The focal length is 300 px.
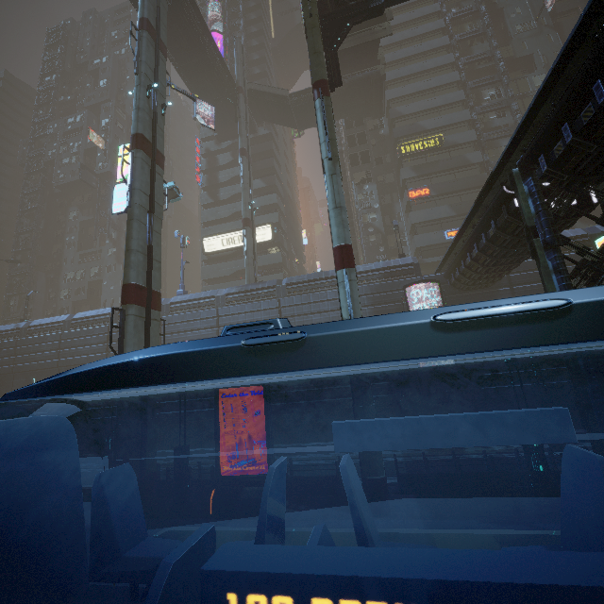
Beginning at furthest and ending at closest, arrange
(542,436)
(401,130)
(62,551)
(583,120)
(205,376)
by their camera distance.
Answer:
(401,130) > (583,120) > (62,551) > (542,436) > (205,376)

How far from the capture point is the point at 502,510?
1009 cm

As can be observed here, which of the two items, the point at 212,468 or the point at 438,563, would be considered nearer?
the point at 438,563

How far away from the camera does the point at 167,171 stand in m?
67.8

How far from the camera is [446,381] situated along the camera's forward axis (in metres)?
22.1

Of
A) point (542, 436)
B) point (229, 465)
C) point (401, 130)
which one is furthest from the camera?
point (401, 130)

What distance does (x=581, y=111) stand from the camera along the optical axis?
8391 mm

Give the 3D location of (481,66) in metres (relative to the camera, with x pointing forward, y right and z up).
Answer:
(40.78, 24.28, 31.80)

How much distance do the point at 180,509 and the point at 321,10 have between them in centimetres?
2675

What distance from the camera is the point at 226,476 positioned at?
12.1 metres

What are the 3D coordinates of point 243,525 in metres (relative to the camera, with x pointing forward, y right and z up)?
(10.78, -2.07, -7.97)

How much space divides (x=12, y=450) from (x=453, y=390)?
2405 centimetres

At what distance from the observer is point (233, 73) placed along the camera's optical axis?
49.3 metres

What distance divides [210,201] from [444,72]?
117 ft

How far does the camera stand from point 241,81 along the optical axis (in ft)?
122

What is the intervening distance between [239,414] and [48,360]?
2225 cm

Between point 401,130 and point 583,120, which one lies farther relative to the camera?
point 401,130

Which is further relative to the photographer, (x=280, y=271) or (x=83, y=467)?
(x=280, y=271)

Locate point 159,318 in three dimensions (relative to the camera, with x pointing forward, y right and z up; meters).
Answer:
(16.41, -7.77, -0.90)

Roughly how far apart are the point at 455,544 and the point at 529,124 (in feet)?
40.1

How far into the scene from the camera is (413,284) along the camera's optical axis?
23.2 m

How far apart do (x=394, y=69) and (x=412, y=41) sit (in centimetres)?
466

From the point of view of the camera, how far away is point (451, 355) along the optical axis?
1469 mm
